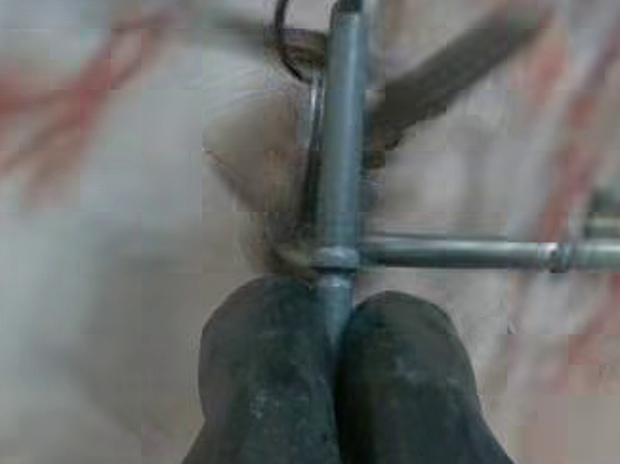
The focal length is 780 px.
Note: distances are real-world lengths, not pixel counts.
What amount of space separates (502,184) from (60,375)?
15.9 cm

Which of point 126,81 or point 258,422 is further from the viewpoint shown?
point 126,81

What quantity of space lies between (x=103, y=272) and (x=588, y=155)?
21.1cm

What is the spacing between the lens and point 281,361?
0.074 m

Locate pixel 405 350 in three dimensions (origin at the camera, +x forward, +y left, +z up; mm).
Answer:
(81, -10, -12)

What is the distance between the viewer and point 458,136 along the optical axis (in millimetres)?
221

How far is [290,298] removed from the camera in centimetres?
9.1

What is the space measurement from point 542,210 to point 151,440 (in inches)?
6.80

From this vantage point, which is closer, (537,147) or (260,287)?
(260,287)

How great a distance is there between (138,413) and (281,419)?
103mm

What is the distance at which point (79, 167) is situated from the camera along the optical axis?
0.135 meters

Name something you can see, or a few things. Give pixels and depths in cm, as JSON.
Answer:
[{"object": "held keys", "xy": [342, 75], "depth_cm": 10.8}]

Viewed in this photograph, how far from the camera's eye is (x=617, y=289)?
0.368m

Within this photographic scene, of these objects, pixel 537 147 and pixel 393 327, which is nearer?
pixel 393 327

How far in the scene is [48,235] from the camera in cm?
13.4

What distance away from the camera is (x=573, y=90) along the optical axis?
269 mm

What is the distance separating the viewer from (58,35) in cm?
12.6

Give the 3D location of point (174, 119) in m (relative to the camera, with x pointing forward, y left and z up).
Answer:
(0.146, 0.025, 0.021)
